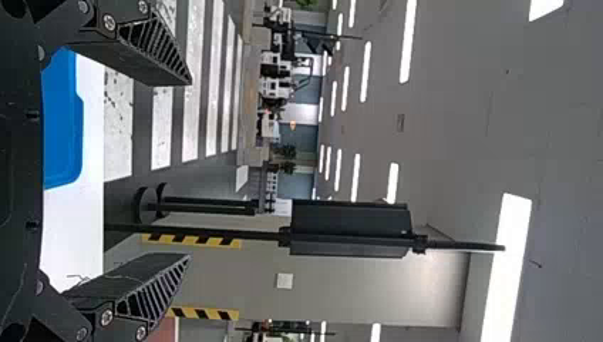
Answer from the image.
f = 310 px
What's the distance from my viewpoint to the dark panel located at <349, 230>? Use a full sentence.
Relative to the camera, the dark panel located at <349, 230> sits at a depth of 176.2 cm.

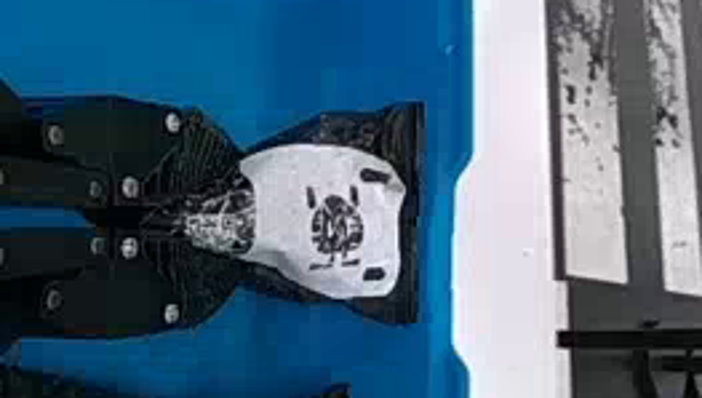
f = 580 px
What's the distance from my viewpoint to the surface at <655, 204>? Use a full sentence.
Relative to the camera, the surface at <655, 204> sits at a depth of 219.2 cm.

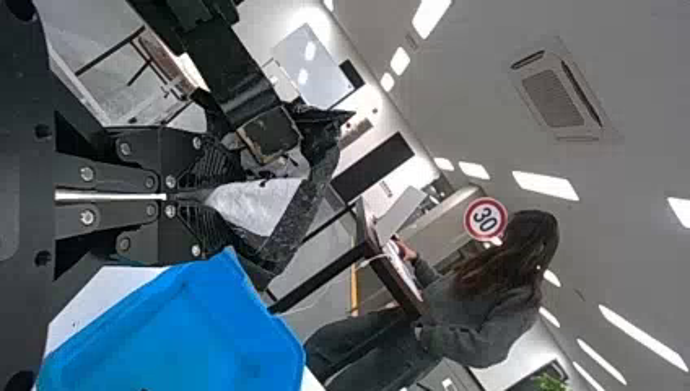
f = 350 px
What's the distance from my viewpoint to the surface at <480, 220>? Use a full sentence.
Relative to the camera, the surface at <480, 220> sits at a depth of 376.3 cm.

